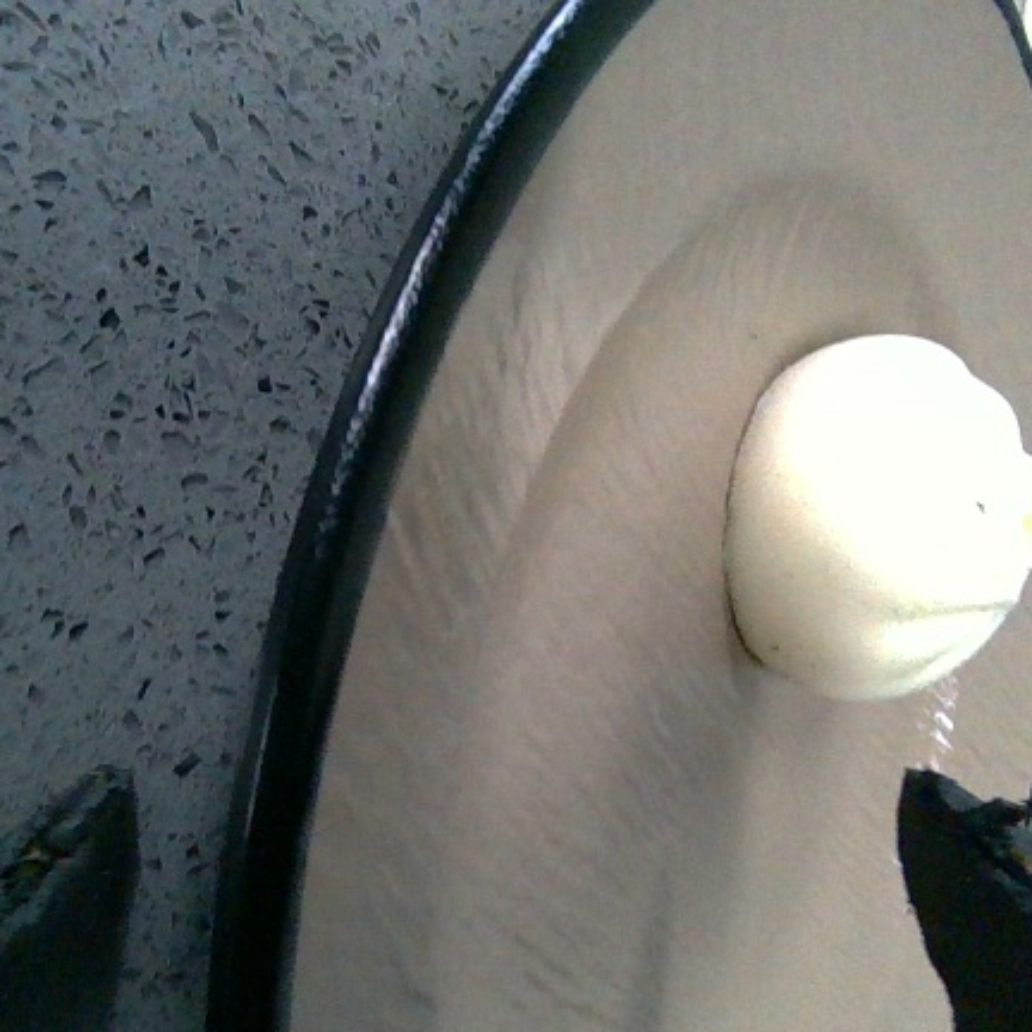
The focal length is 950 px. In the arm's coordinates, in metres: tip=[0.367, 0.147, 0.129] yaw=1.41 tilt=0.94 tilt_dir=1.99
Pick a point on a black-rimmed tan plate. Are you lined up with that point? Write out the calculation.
Black-rimmed tan plate: at (560, 889)
Going straight down, the gripper lands at: (455, 787)
Gap right in the picture ~ 0.028 m
Gap up in the picture ~ -0.021 m
Picture right, in the arm's axes = (cos(yaw), sin(yaw)) = (cos(1.41), sin(1.41)) = (0.160, 0.987)
Picture up, in the arm's axes = (-sin(yaw), cos(yaw)) = (-0.987, 0.160)
Move = gap right * picture right + gap up * picture up = 0.028 * (0.160, 0.987) + (-0.021) * (-0.987, 0.160) = (0.025, 0.024) m
New position = tip + move = (0.367, 0.147) + (0.025, 0.024) = (0.392, 0.171) m
Distance to move = sqrt(0.025**2 + 0.024**2) = 0.035 m
Lined up (within 0.02 m)? 0.035 >= 0.02, so no
